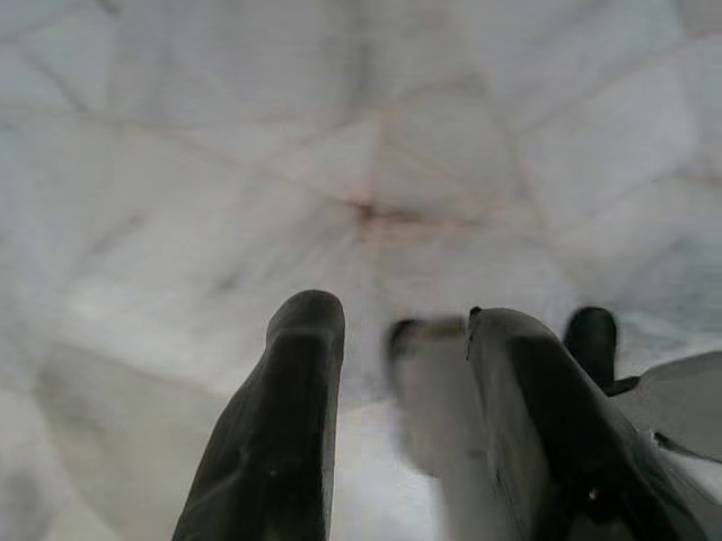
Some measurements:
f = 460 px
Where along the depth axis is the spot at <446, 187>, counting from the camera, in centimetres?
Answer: Close to 63.9 cm.
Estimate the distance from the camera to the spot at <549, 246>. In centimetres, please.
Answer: About 64.1 cm.
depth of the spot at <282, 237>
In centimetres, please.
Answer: Depth: 64.2 cm.
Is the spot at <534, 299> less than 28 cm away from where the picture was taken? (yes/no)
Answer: No
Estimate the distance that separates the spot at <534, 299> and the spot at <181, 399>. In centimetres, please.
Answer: roughly 52.1 cm
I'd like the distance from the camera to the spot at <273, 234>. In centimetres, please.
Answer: I'd estimate 64.2 cm.
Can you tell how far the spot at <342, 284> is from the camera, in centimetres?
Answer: 64.3 cm or so.
